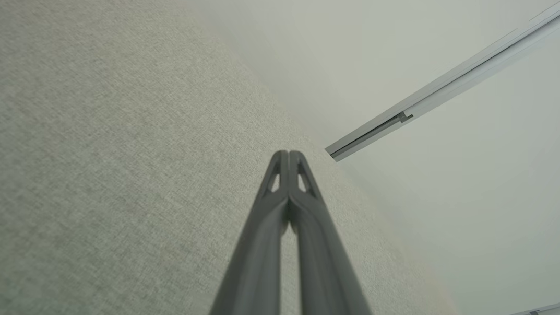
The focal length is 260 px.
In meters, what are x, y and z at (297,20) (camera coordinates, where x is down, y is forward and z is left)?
(-0.343, 0.615, -0.044)

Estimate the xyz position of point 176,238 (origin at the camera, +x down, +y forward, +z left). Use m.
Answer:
(0.054, 0.177, 0.069)

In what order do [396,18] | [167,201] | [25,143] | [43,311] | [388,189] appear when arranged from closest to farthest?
[43,311] < [25,143] < [167,201] < [396,18] < [388,189]

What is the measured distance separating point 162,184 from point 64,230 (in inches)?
2.42

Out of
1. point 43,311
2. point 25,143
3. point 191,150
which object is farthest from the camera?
point 191,150

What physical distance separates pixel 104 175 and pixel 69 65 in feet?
0.294

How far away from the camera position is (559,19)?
1.599 feet

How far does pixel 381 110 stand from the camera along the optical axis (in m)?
0.693

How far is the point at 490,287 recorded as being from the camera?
37.63 inches

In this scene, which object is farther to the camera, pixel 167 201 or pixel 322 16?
pixel 322 16

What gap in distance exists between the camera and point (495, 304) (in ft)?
3.281

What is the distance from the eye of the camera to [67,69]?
179 millimetres

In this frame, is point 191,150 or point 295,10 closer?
point 191,150

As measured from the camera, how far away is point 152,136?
0.204 metres

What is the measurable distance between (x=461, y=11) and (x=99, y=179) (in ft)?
2.367

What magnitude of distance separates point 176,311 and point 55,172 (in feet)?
0.346

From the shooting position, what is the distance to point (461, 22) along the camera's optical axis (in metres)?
0.536

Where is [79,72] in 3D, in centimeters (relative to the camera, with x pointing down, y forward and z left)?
(-6.2, 18.5, 14.5)

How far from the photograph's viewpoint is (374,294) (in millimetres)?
307

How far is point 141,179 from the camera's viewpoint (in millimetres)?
180

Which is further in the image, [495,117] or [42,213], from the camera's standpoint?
[495,117]

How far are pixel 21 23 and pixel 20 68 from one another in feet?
0.140

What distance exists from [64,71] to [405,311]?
449 millimetres
